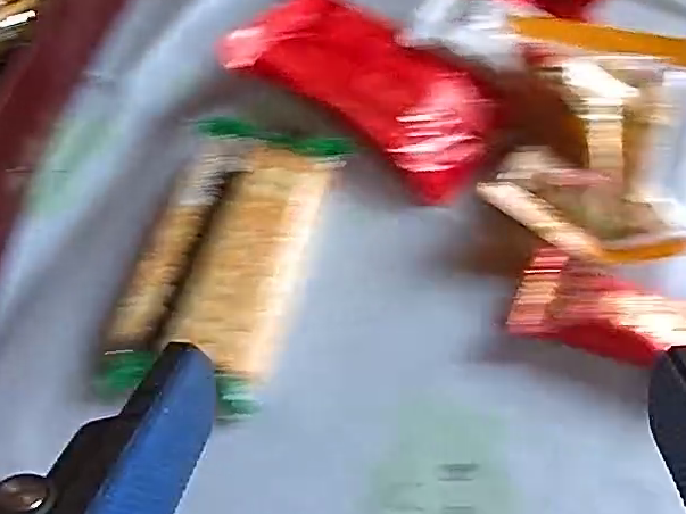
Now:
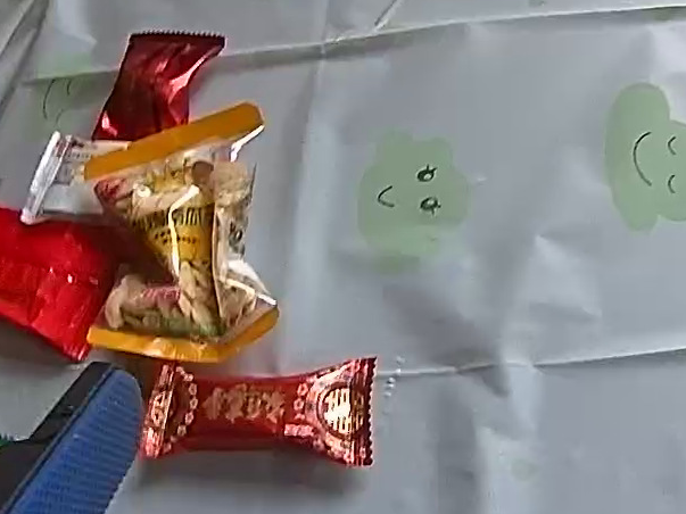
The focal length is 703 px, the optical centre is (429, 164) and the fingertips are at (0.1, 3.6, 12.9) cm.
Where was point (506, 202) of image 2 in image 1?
out of view
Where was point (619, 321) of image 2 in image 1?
out of view
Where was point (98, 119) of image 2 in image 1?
out of view
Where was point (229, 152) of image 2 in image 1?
[662, 77]
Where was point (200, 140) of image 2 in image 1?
[640, 52]
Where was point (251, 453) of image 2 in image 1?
[613, 363]
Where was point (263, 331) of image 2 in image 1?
[666, 253]
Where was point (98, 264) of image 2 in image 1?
[487, 119]
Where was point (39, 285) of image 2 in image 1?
[407, 112]
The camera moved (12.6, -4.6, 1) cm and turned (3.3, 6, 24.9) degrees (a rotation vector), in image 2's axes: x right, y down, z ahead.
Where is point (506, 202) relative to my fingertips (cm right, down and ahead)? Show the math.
In image 1: out of view, so can't triangulate
Depth: about 26.7 cm
Right of the camera = (x - centre x) * depth / focal length = (506 - 429) * 26.7 / 703 = 2.9 cm
Down from the camera = (y - centre y) * depth / focal length = (202 - 164) * 26.7 / 703 = 1.4 cm
From the fingertips = (right, down, depth) - fingertips = (2.9, 1.4, 26.7) - (0.1, 3.6, 12.9) = (2.8, -2.2, 13.8) cm
Between the fingers? no
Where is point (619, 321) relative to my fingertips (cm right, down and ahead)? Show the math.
In image 1: out of view, so can't triangulate
Depth: about 22.9 cm
Right of the camera: about 6.5 cm
Down from the camera: about 5.3 cm
From the fingertips = (right, down, depth) - fingertips = (6.5, 5.3, 22.9) - (0.1, 3.6, 12.9) = (6.4, 1.7, 10.0) cm
Between the fingers? no
